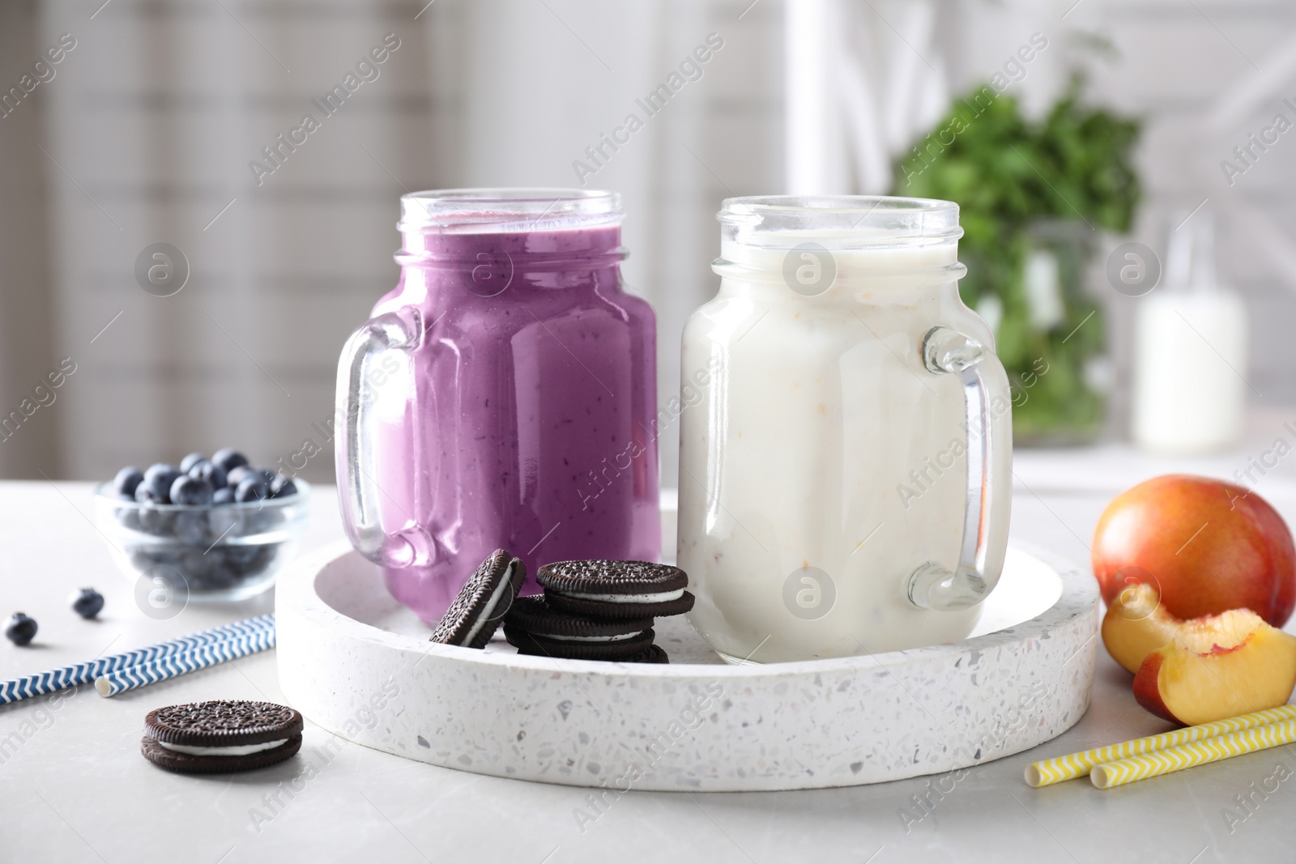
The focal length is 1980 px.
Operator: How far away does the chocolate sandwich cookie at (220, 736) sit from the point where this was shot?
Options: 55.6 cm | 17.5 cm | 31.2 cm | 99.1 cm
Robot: 55.6 cm
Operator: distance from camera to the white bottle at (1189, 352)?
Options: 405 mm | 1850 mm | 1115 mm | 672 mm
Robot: 1115 mm
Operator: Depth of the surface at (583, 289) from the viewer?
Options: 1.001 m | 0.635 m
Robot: 0.635 m
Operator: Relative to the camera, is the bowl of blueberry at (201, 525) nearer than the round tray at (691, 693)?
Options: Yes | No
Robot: No
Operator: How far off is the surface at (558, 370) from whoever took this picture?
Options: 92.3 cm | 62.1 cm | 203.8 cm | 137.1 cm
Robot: 62.1 cm
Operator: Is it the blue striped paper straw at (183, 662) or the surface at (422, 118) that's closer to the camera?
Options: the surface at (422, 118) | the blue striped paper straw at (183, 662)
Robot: the blue striped paper straw at (183, 662)
